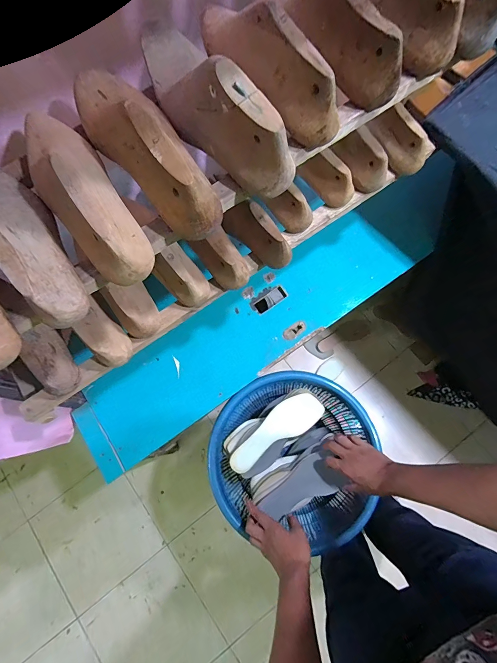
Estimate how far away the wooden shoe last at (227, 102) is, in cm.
33.6
